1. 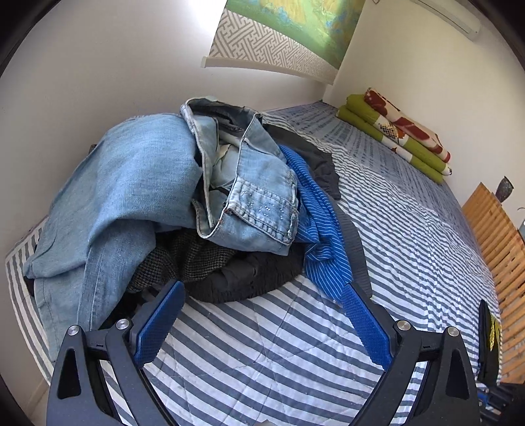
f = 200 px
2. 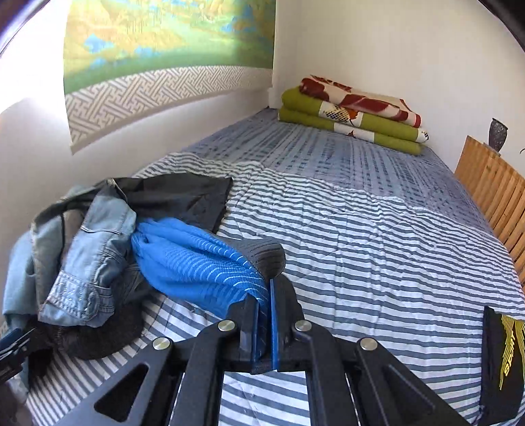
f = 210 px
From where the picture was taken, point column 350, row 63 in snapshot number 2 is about 115.3 centimeters away.
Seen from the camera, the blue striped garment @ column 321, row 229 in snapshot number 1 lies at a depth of 27.4 centimeters.
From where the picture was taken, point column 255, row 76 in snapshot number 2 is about 116.2 centimeters away.
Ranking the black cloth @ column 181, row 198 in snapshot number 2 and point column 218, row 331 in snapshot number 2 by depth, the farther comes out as the black cloth @ column 181, row 198 in snapshot number 2.
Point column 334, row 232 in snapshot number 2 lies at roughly 42.6 centimeters from the camera.
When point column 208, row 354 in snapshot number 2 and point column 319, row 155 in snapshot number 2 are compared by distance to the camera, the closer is point column 208, row 354 in snapshot number 2.
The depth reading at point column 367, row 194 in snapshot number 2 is 55.5 centimeters.
